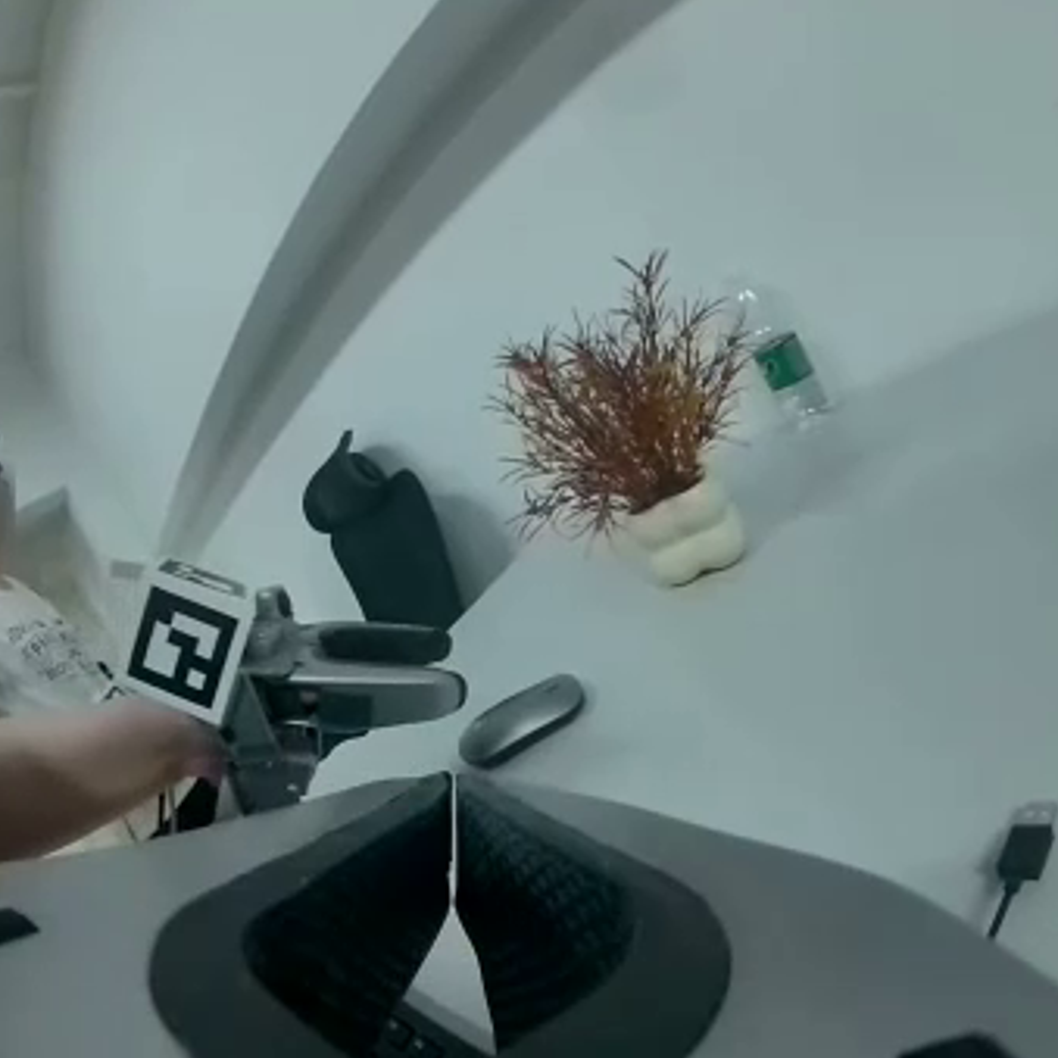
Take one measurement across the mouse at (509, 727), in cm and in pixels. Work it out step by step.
Physical span ≈ 11.1 cm
Endpoints: (459, 757), (582, 684)
Apparent span = √((582 − 459)² + (757 − 684)²) = 143 px
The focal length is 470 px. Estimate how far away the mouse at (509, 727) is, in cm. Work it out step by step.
Distance = focal length × physical span / apparent span = 470 × 11.1 / 143 = 36.5 cm
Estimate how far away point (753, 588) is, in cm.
33.7
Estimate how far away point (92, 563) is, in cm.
252.3
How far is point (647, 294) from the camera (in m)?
0.328
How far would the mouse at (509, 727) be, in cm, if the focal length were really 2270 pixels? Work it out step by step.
Distance = focal length × physical span / apparent span = 2270 × 11.1 / 143 = 176.2 cm
